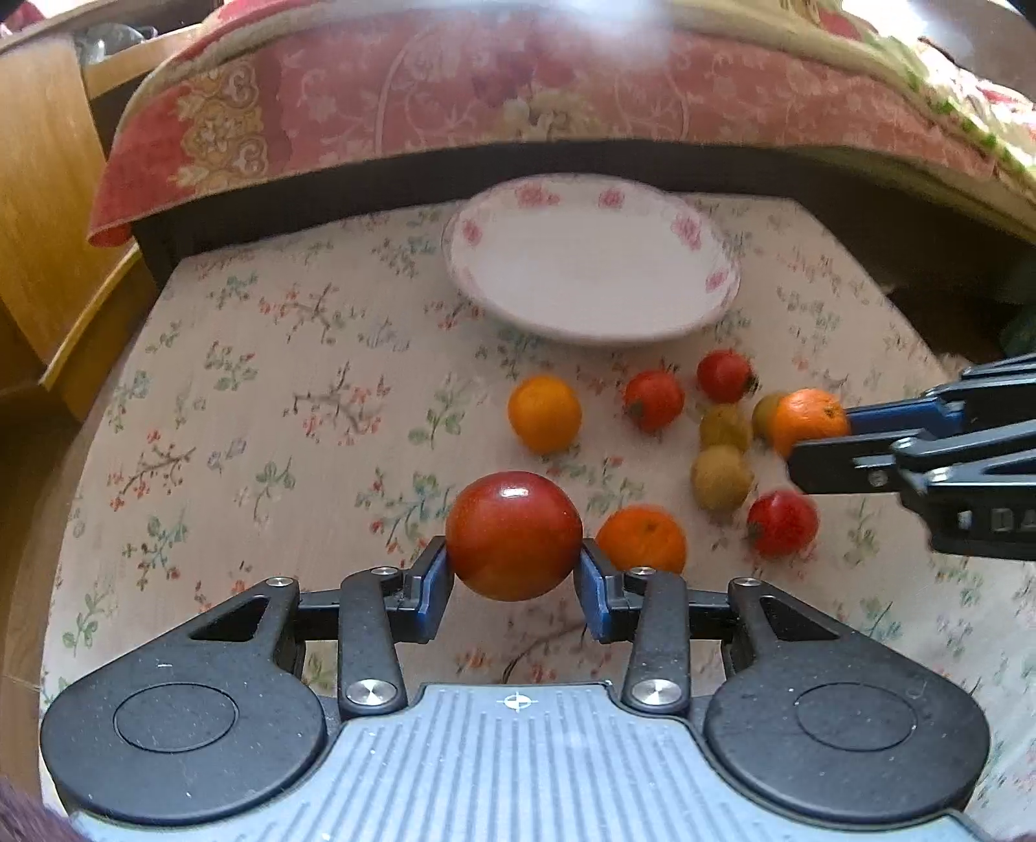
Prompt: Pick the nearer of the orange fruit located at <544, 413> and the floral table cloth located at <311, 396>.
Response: the orange fruit

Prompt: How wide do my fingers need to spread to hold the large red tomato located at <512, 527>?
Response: approximately 3.9cm

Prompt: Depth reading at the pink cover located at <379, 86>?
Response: approximately 28.0cm

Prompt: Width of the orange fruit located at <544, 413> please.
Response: approximately 3.1cm

